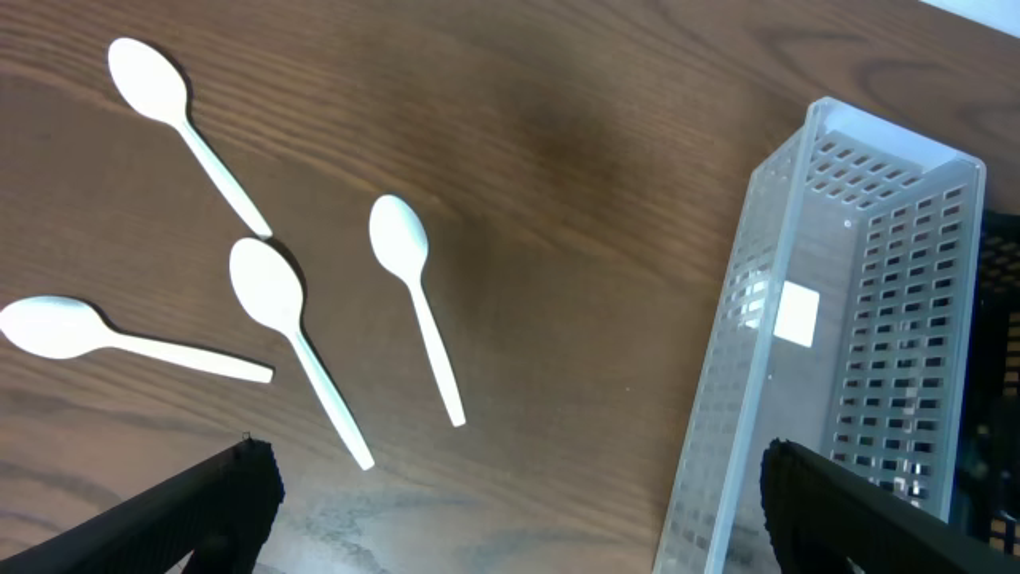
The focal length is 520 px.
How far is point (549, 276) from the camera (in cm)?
37.7
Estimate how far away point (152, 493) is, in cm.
7.2
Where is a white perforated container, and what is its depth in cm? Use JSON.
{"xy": [837, 353], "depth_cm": 39.5}
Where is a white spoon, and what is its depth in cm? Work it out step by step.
Position in the image: (263, 278)
Opposite edges: (244, 240), (349, 449)
Apparent span = √((349 - 244)² + (449 - 240)²) = 234 px
True span ≈ 15.5 cm
Distance from the camera = focal length × true span / apparent span = 520 × 15.5 / 234 = 34.4 cm
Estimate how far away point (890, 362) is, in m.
0.350
